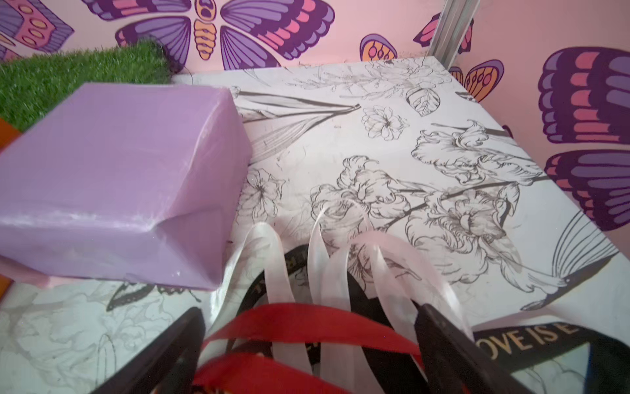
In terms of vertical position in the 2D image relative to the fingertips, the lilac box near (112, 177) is further up.
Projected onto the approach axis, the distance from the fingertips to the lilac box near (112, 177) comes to 5.2 cm.
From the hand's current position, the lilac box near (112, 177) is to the left.
